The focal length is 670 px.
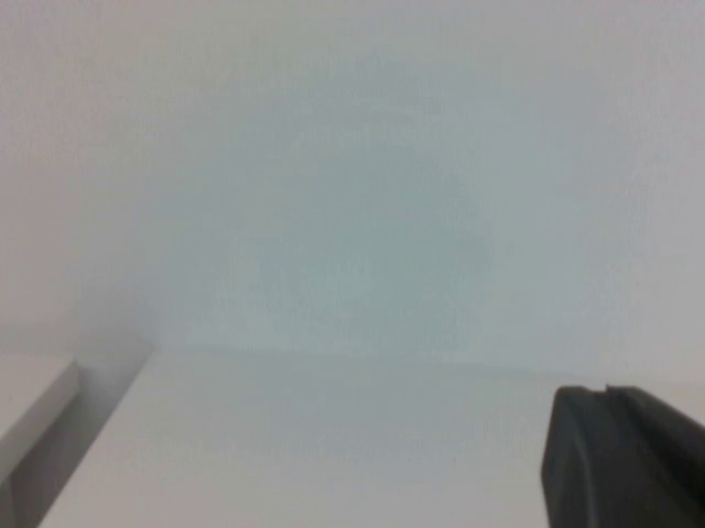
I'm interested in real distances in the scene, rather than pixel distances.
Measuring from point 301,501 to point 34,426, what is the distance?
235 mm

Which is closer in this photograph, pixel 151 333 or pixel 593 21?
pixel 593 21

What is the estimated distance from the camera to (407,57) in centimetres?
52.6

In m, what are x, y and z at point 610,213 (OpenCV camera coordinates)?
(0.213, -0.047, 0.561)

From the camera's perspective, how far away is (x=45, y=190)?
0.58 meters

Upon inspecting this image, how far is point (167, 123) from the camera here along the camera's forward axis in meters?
0.56

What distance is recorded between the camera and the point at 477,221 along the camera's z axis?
1.870 ft

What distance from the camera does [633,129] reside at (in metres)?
0.54

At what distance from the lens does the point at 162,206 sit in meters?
0.58

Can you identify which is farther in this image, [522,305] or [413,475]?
[522,305]

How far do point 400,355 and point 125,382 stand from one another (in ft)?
0.86

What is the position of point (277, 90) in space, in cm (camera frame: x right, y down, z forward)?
(-6.3, -14.6, 54.3)

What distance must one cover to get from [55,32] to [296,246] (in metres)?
0.26

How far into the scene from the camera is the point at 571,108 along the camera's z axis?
20.99 inches

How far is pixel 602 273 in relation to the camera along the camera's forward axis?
0.58 metres

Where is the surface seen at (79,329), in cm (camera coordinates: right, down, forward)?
(-25.5, 5.5, 62.5)

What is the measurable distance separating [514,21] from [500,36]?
1.5 centimetres

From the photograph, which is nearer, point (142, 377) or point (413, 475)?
point (413, 475)

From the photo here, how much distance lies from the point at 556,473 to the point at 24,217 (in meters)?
0.59

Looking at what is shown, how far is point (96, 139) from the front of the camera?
565 millimetres

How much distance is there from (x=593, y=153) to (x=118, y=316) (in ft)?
1.44
